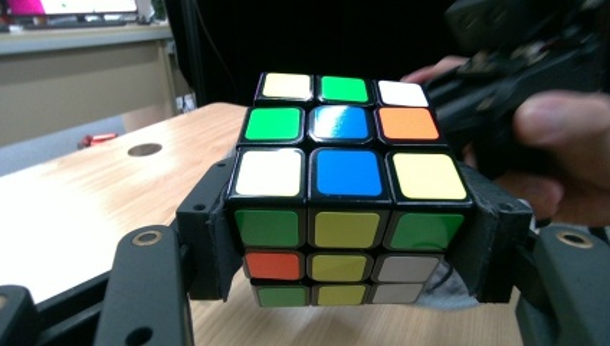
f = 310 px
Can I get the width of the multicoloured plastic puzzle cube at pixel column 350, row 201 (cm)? 6.1 cm
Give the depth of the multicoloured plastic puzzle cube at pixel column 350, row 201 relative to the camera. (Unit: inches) 3.0 in
